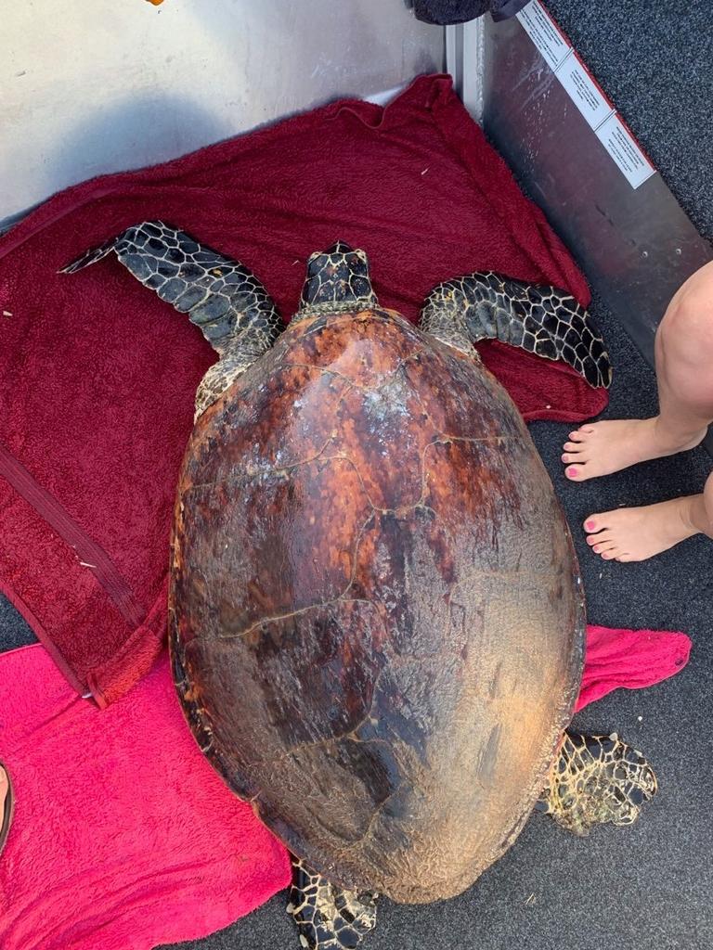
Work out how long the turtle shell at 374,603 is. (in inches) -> 32.3 in
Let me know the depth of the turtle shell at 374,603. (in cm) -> 159.3 cm
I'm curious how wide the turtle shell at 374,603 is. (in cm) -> 57.3 cm
